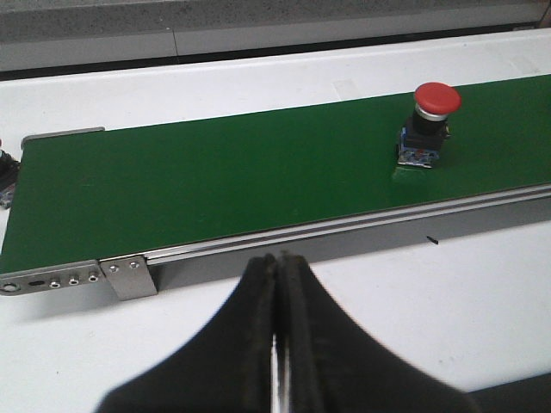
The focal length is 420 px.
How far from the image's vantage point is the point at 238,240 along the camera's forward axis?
0.351 metres

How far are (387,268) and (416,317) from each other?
0.052m

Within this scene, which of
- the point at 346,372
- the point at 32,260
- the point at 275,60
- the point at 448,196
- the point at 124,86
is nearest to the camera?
the point at 346,372

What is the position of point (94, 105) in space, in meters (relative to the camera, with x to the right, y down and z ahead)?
(-0.235, -0.106, 0.550)

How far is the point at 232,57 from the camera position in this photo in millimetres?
627

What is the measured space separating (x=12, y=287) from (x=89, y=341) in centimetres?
7.8

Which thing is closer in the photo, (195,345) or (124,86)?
(195,345)

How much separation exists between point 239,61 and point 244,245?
0.351 meters

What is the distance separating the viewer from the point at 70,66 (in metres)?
0.586

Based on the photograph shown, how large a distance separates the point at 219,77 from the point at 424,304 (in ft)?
1.300

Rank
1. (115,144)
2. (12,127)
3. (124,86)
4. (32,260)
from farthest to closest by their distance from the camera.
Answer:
(124,86)
(12,127)
(115,144)
(32,260)

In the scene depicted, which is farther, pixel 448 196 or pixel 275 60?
pixel 275 60

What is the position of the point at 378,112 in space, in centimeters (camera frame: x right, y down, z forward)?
(10.9, -8.0, 45.2)

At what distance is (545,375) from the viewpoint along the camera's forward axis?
0.354 meters

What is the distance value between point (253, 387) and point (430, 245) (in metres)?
0.402

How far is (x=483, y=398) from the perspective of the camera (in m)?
0.342

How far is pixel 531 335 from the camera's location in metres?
0.374

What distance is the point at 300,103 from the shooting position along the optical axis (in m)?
0.566

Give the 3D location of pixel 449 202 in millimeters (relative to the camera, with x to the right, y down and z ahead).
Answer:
(155, 14, 380)

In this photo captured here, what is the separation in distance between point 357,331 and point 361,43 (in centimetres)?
63.9

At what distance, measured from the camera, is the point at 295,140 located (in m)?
0.423

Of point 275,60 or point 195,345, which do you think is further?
point 275,60

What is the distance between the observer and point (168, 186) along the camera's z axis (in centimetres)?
38.2
